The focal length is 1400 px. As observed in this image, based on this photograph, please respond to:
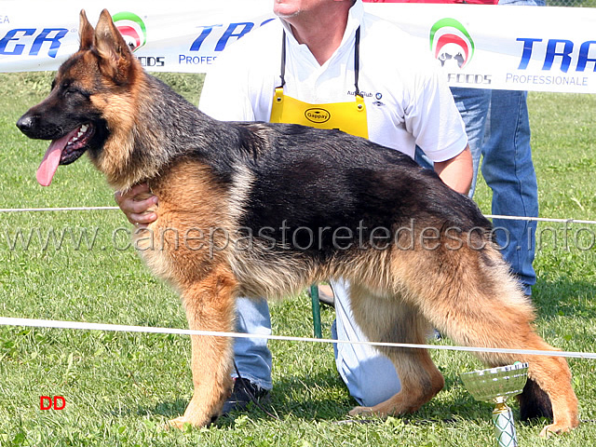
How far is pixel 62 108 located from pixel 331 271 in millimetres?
1439

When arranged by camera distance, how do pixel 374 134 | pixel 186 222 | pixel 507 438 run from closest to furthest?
pixel 507 438, pixel 186 222, pixel 374 134

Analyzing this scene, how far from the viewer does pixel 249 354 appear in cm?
758

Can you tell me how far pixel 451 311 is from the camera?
620 cm

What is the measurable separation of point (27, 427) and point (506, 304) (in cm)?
222

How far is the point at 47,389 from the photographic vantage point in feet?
23.8

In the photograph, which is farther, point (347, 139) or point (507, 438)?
point (347, 139)

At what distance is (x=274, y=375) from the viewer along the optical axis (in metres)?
8.04

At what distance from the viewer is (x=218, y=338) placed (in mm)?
6176

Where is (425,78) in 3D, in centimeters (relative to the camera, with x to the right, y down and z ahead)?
(66, -75, 721)

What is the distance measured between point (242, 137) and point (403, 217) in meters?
0.85

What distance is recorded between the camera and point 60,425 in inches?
252

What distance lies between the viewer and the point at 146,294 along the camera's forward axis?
408 inches

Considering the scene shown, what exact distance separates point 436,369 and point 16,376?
227cm

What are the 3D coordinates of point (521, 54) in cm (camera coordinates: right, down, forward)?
(203, -153, 1266)

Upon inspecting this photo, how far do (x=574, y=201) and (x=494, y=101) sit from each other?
5.07m

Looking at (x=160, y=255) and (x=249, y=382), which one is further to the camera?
(x=249, y=382)

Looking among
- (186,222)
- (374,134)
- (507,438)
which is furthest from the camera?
(374,134)

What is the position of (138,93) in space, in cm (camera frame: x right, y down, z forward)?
(-71, -58, 620)

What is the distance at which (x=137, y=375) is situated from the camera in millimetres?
7711

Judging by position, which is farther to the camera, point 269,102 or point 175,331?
point 269,102

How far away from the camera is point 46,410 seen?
267 inches

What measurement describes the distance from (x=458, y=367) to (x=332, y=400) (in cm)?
94
